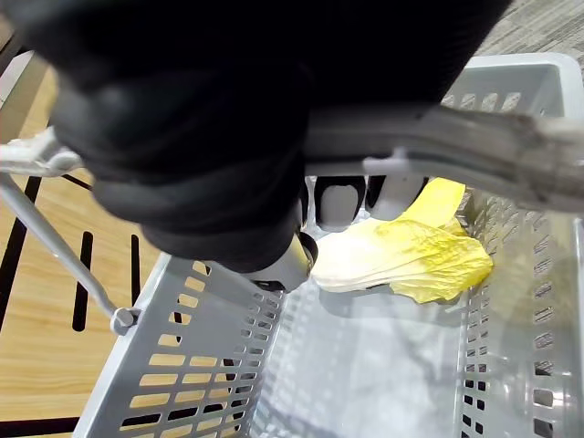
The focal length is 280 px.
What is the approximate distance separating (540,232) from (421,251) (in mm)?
115

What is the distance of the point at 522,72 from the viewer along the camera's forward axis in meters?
0.16

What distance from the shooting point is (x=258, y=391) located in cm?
32.2

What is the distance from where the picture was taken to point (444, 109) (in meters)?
0.06

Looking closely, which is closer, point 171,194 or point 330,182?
point 171,194

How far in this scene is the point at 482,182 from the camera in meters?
0.06

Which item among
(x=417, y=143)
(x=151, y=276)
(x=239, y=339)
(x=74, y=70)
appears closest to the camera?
(x=74, y=70)

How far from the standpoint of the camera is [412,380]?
265mm

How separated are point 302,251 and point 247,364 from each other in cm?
26.0

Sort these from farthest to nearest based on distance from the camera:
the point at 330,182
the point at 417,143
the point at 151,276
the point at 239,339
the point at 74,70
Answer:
the point at 239,339 → the point at 151,276 → the point at 330,182 → the point at 417,143 → the point at 74,70

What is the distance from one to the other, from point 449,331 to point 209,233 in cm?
28.3

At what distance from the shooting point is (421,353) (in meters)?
0.27

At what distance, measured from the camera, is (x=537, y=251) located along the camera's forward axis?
0.465ft

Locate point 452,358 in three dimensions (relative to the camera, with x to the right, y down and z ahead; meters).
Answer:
(0.156, 0.120, 0.256)

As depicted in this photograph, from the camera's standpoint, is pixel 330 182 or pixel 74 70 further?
pixel 330 182

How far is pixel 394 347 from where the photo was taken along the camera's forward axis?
28.3 centimetres

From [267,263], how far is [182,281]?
0.543 feet

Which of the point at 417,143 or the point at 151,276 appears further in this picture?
the point at 151,276

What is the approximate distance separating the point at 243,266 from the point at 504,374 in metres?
0.17

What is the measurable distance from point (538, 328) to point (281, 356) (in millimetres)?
260

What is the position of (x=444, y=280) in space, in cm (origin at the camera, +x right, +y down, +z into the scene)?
(14.4, 4.6, 24.8)

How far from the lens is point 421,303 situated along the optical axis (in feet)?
0.91

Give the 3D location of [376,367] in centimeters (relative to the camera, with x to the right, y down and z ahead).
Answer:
(9.4, 14.2, 28.4)
